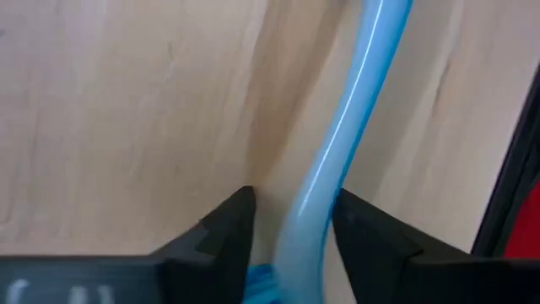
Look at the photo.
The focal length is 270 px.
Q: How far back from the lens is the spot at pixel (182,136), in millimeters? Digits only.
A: 92
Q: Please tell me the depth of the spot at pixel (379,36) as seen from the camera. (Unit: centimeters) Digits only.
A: 10.3
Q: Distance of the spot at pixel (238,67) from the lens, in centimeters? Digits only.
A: 9.5
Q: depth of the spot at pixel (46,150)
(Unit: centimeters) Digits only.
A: 7.9
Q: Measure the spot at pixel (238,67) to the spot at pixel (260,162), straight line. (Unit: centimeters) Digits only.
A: 3.5
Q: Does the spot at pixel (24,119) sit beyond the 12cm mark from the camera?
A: no
